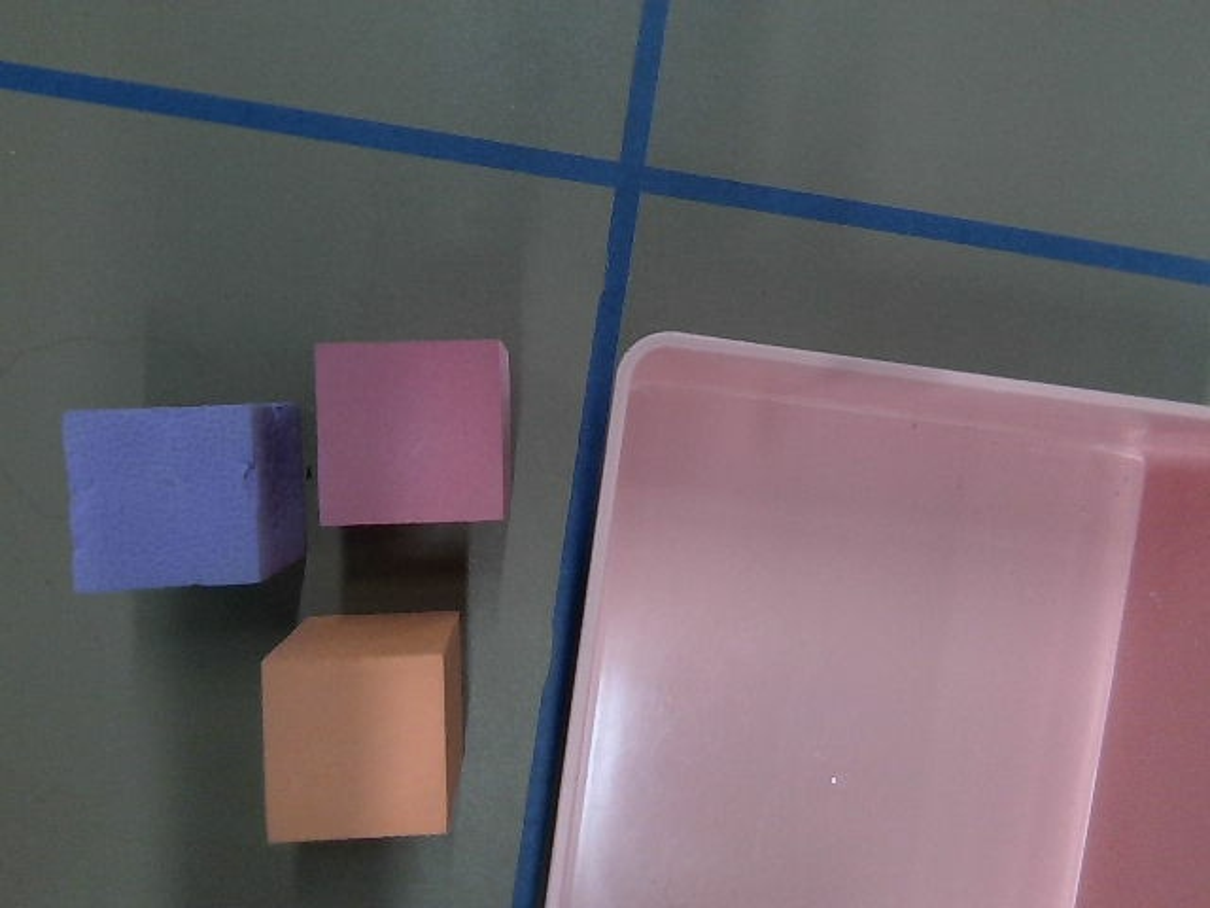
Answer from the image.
> Someone named the side of the pink cube @ [413, 411] that the purple cube @ [186, 492] is on and got it wrong. Which side did they name, right or left?
right
> If a laser pointer held at the purple cube @ [186, 492] put its dot on the pink cube @ [413, 411], in which direction across the image was it shining, left or right?
right
> In a list sorted by decreasing x-coordinate, would an object exactly at the image centre come after or before the pink tray @ [897, 638]?
after
